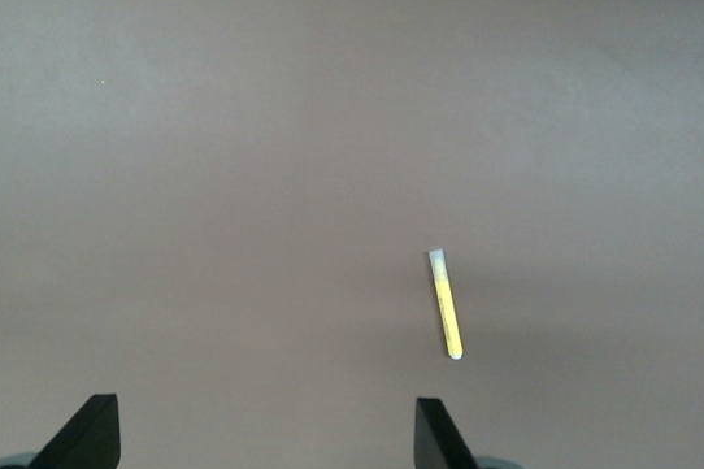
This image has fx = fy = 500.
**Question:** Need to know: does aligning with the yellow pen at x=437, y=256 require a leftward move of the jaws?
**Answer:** no

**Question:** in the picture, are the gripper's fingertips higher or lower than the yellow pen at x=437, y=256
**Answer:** lower

